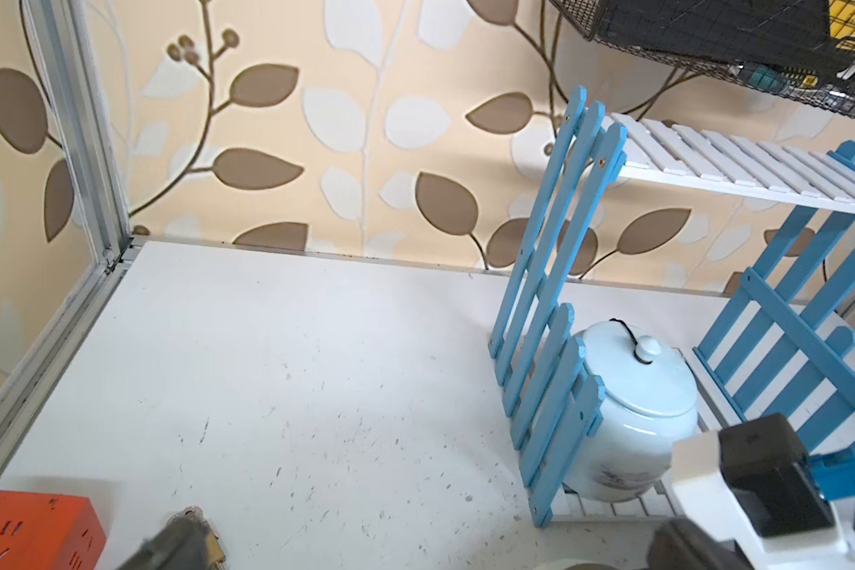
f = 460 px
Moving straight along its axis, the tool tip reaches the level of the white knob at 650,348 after 0.246 metres.
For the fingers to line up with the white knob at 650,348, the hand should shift 0.173 metres right.
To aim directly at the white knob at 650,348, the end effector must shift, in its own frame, down.
